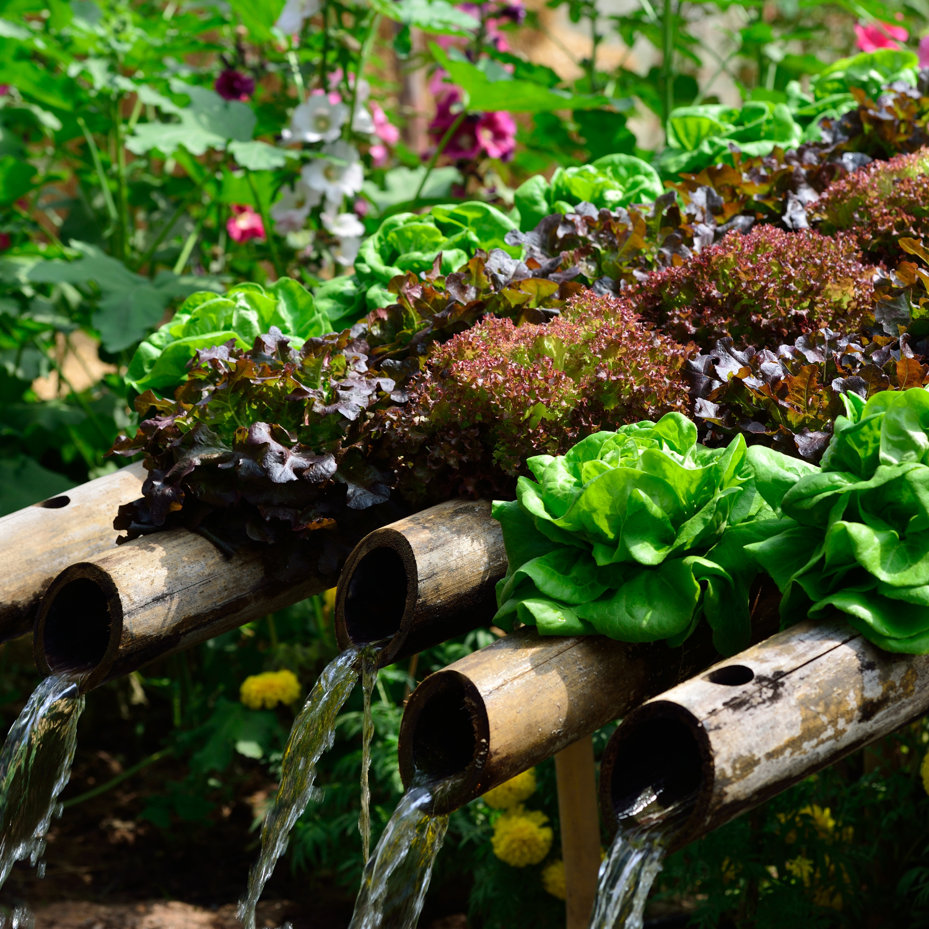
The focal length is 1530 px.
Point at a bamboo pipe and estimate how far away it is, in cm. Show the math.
Position in the image: (538, 700)
Endpoints: (399, 752), (775, 613)
Size in pixels = √((775 - 399)² + (752 - 613)²) = 401 px
Actual size ≈ 30.4 cm
Depth = focal length · actual size / size in pixels = 1530 · 30.4 / 401 = 116.0 cm
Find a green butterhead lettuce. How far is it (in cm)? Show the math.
Position in the image: (635, 536)
Endpoints: (510, 561), (775, 514)
Size in pixels = √((775 - 510)² + (561 - 514)²) = 269 px
Actual size ≈ 21.0 cm
Depth = focal length · actual size / size in pixels = 1530 · 21.0 / 269 = 119.4 cm
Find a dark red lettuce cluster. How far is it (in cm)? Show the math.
Position in the image: (527, 397)
Endpoints: (380, 453), (692, 347)
Size in pixels = √((692 - 380)² + (453 - 347)²) = 330 px
Actual size ≈ 29.4 cm
Depth = focal length · actual size / size in pixels = 1530 · 29.4 / 330 = 136.3 cm
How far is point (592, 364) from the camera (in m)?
1.367
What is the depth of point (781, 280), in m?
1.447
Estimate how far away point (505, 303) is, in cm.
153.1
